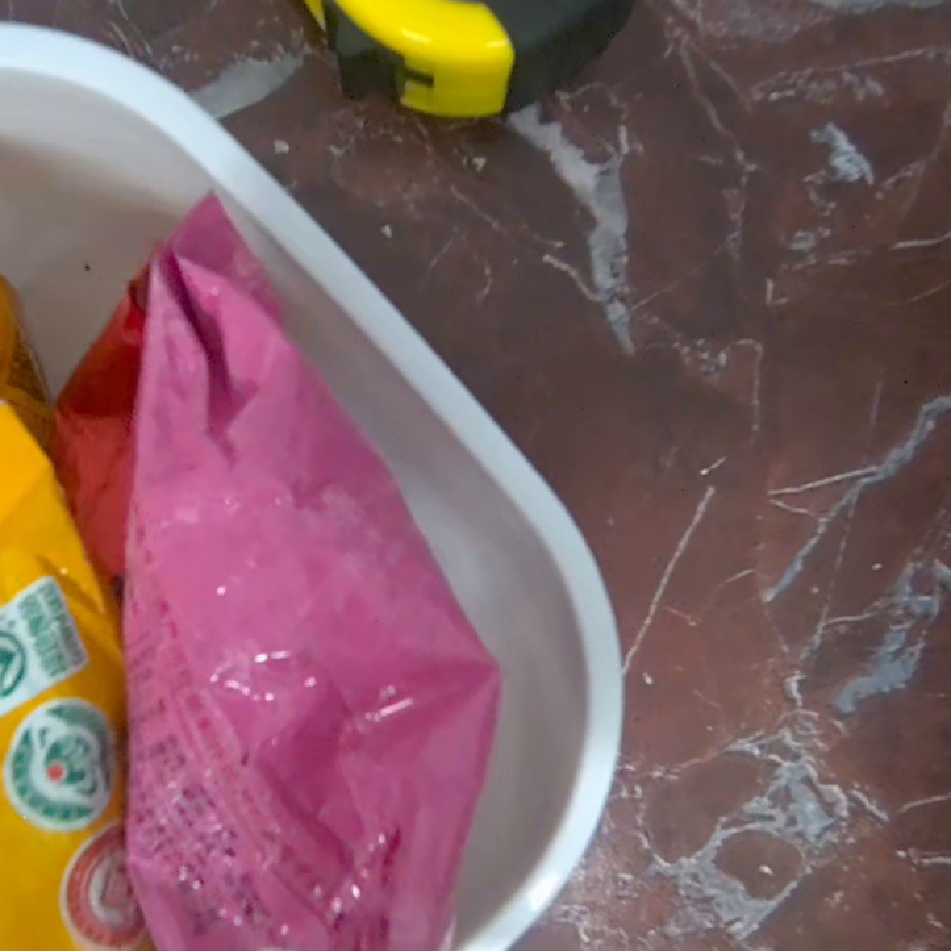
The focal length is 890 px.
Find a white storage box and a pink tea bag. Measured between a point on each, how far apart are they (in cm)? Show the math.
White storage box: at (88, 153), depth ≈ 14.1 cm
Pink tea bag: at (308, 658), depth ≈ 10.4 cm
Gap in the image plane ≈ 8.0 cm
Depth gap = 14.1 - 10.4 = 3.7 cm
Total distance = √(gap in the image plane² + depth gap²) = √(8.0² + 3.7²) = 8.8 cm
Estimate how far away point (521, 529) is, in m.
0.140
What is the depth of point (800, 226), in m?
0.195
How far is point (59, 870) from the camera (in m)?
0.115
